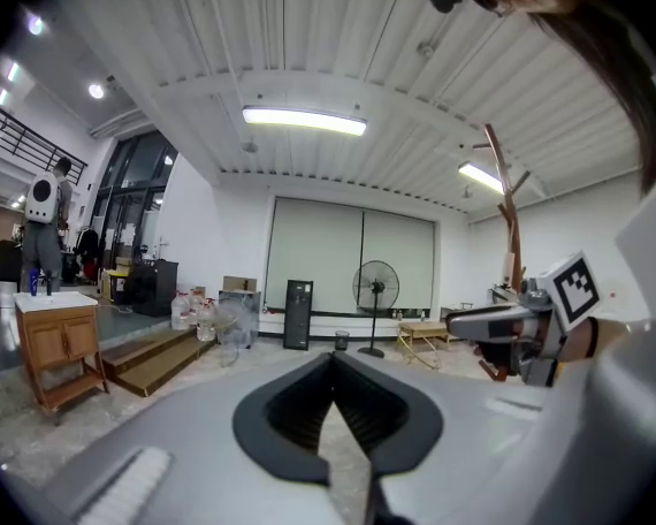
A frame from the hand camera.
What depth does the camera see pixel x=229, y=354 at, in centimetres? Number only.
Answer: 187
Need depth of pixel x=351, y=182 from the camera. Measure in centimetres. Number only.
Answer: 297
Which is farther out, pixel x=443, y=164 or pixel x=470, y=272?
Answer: pixel x=470, y=272
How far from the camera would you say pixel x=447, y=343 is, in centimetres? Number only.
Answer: 263
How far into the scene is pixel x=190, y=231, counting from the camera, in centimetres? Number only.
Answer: 259
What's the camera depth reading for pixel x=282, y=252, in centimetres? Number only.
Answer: 300
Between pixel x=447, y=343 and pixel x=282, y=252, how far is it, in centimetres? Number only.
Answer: 343
